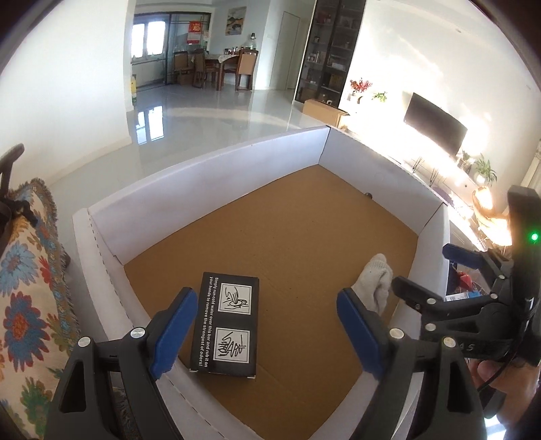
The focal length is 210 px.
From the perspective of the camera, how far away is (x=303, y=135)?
1.119 ft

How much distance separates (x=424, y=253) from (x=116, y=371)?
38.4 cm

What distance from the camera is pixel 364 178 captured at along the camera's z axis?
0.394 metres

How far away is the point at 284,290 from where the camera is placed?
236mm

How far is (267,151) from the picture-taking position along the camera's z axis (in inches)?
11.72

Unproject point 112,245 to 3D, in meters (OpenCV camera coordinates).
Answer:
(-0.174, 0.012, 0.191)

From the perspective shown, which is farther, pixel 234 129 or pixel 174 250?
pixel 234 129

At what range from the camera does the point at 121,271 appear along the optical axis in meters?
0.199

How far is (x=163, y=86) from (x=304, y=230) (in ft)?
16.860

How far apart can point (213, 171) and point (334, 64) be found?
10.769 feet

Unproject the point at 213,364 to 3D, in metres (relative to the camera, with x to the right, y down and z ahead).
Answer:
(-0.043, 0.109, 0.148)

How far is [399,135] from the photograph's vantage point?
2082 millimetres

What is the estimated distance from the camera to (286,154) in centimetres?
34.3

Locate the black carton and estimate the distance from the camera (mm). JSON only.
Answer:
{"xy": [226, 324], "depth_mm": 171}

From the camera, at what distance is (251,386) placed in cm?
15.9

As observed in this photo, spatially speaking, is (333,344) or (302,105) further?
(302,105)

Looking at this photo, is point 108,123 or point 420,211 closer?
point 420,211

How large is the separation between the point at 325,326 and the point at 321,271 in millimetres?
75
